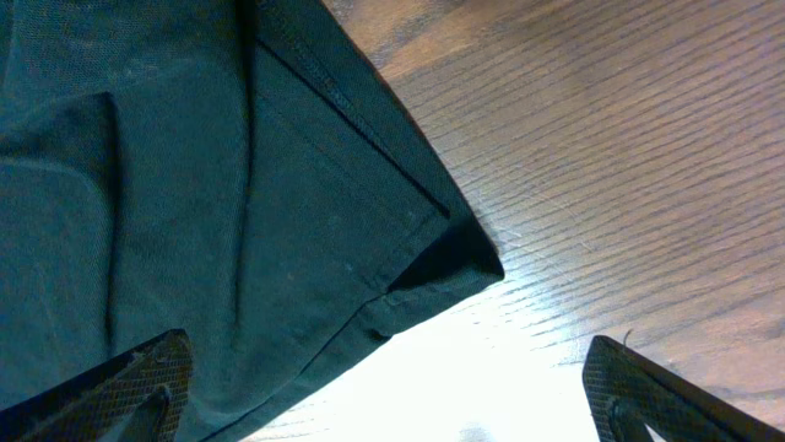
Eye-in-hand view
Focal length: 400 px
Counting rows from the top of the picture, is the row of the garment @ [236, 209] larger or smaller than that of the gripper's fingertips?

smaller

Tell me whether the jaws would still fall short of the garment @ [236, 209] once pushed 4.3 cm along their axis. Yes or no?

yes

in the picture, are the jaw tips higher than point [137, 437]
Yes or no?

yes

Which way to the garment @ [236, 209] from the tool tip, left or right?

left

